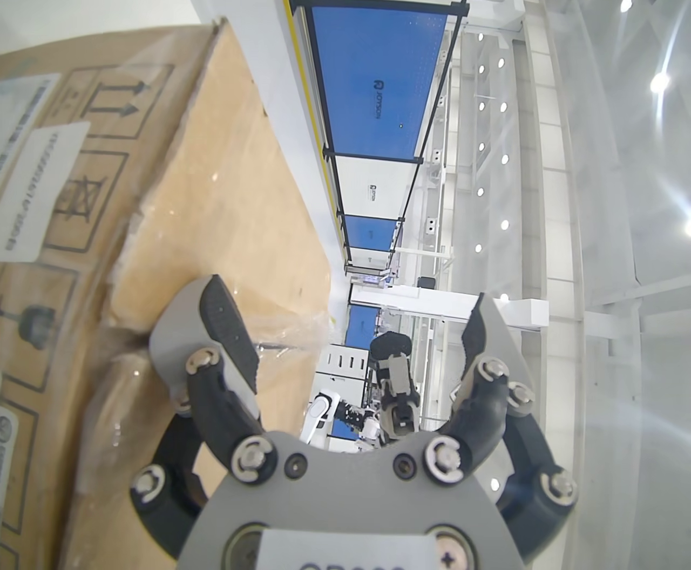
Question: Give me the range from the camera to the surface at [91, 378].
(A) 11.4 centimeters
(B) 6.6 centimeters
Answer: (B) 6.6 centimeters

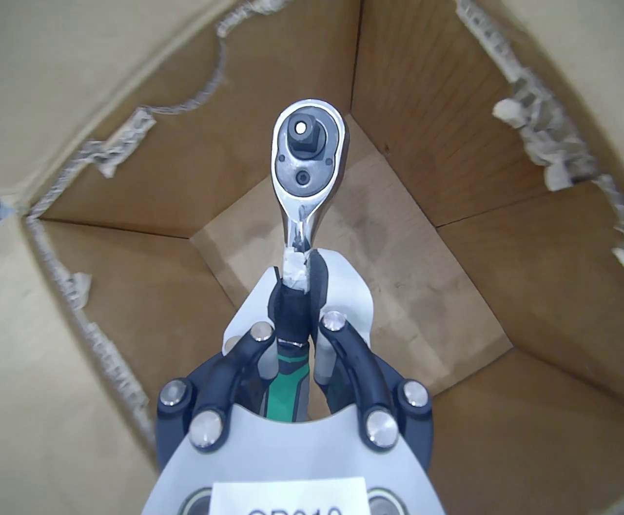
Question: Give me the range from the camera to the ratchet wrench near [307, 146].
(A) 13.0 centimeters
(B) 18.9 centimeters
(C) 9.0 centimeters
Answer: (C) 9.0 centimeters

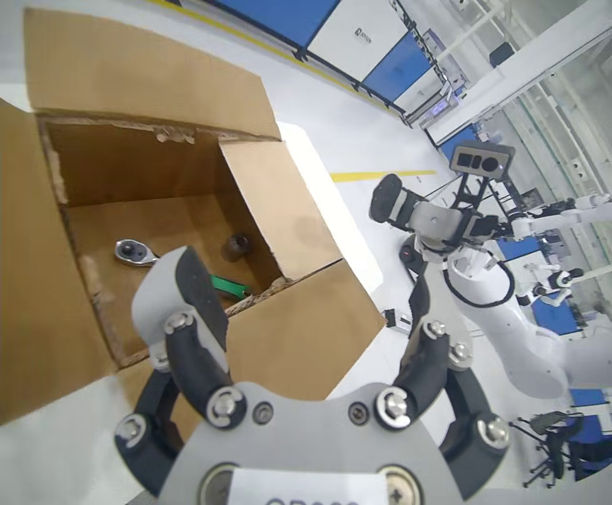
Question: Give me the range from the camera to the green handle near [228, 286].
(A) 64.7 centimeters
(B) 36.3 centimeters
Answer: (B) 36.3 centimeters

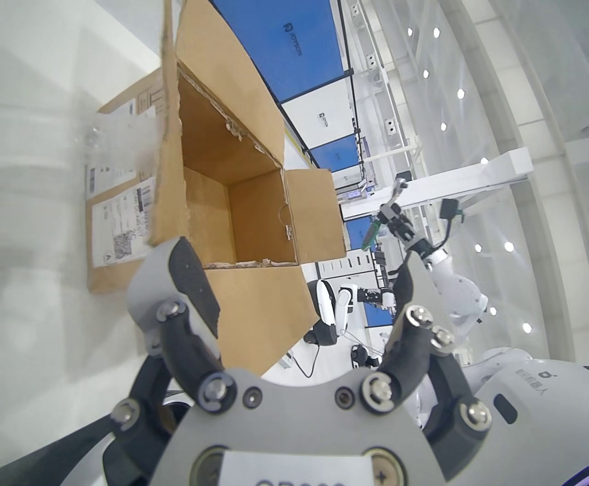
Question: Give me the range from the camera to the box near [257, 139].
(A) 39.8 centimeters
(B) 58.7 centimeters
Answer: (A) 39.8 centimeters

